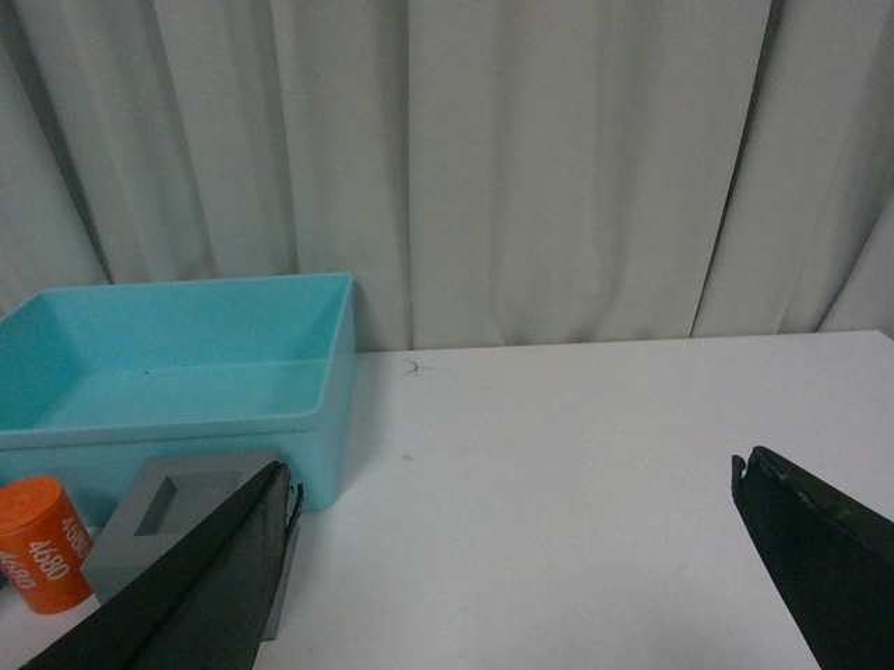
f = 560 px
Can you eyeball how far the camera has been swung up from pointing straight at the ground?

59 degrees

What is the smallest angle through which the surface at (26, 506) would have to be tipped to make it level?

2 degrees

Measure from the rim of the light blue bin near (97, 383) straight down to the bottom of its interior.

9.8 centimeters

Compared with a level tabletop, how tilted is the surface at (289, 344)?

89 degrees

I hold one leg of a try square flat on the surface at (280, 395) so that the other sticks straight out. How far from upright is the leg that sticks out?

1 degree

